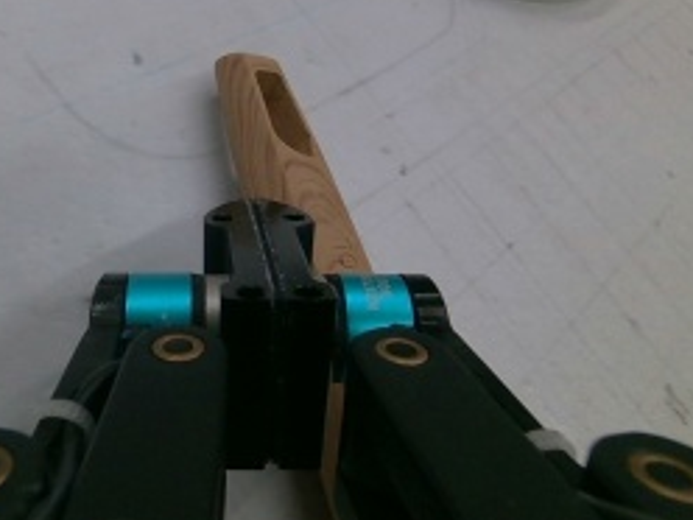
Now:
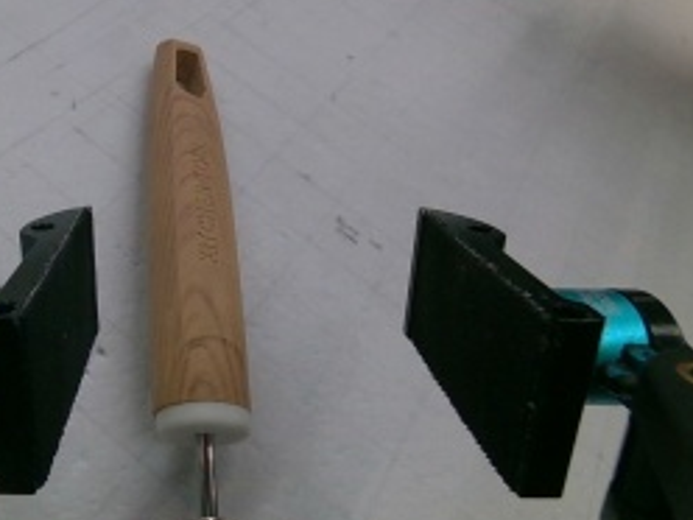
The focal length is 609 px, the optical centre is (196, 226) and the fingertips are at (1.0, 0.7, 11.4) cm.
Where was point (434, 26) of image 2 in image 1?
out of view
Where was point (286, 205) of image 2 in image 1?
[616, 356]
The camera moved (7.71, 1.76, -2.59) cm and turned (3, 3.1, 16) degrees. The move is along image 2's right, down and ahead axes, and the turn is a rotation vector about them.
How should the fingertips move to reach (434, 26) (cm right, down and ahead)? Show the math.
Match in image 1: out of view, so can't triangulate
Estimated depth ≈ 26.5 cm
Right of the camera = (x − centre x) × depth ÷ focal length = (434 − 196) × 26.5 ÷ 609 = 10.4 cm
Down from the camera = (y − centre y) × depth ÷ focal length = (26 − 226) × 26.5 ÷ 609 = -8.7 cm
Offset = (right, down, depth) − fingertips = (10.4, -8.7, 26.5) − (1.0, 0.7, 11.4) = (9.4, -9.4, 15.1) cm
Would closing now pinch that exact spot? no
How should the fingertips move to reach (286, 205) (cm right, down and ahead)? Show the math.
Match in image 1: (616, 356)
Lens distortion: small
With the camera's turn undone = (616, 356) rotated by (-3, -3.1, -16) degrees = (595, 270)
Shift in x = 595 − 286 = 309 px
Pixels from centre = 595 − 196 = 399 px
Depth = (focal length × move right − pixels from centre × move ahead) ÷ shift = (609 × 7.71 − 399 × (-2.59)) ÷ 309 = (4695.39 − (-1033.41)) ÷ 309 = 5728.8 ÷ 309 = 18.5 cm
Right of the camera = (x − centre x) × depth ÷ focal length = (286 − 196) × 18.5 ÷ 609 = 2.7 cm
Down from the camera = (y − centre y) × depth ÷ focal length = (205 − 226) × 18.5 ÷ 609 = -0.6 cm
Offset = (right, down, depth) − fingertips = (2.7, -0.6, 18.5) − (1.0, 0.7, 11.4) = (1.7, -1.3, 7.1) cm
Would closing now pinch that exact spot? no
